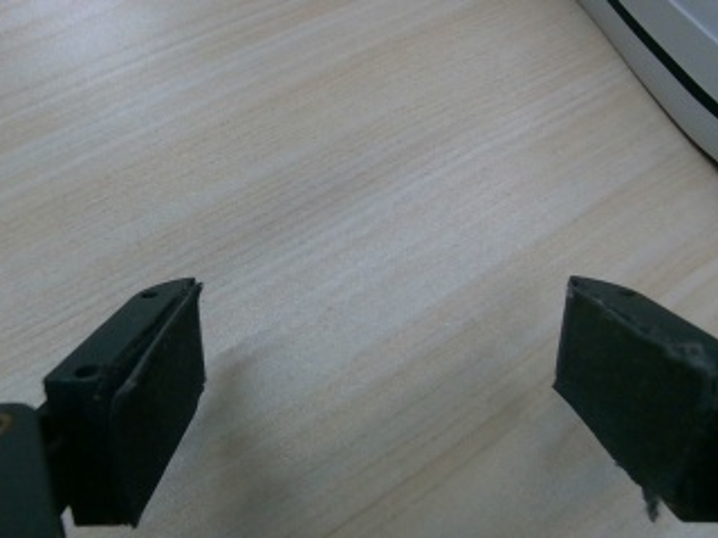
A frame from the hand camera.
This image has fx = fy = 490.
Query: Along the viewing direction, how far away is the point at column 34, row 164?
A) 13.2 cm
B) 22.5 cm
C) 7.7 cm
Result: A)
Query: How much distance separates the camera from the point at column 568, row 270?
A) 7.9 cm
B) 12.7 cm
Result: B)
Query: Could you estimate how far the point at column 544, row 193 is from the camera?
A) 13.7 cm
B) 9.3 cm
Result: A)
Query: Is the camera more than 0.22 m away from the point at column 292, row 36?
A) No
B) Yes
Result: A)
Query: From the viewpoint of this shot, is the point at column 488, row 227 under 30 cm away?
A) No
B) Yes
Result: B)
